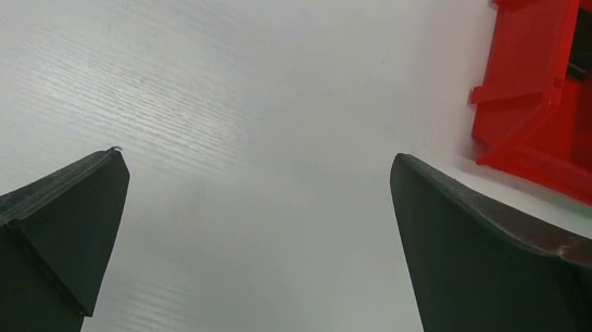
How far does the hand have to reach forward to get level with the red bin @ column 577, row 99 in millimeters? 185 mm
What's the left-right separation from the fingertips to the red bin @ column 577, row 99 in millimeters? Right: 268 mm
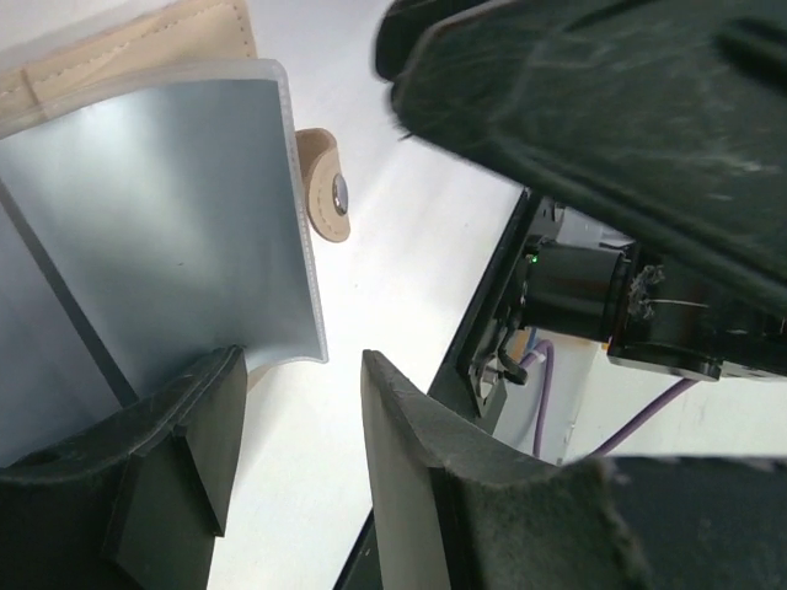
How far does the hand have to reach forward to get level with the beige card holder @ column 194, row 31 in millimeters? 45 mm
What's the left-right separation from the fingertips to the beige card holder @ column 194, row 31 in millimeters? Left: 24 mm
